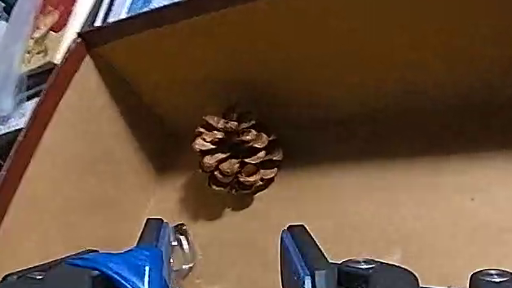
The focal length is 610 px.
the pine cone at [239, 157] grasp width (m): 0.052
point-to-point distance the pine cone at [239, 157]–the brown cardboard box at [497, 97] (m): 0.149
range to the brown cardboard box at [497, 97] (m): 0.305
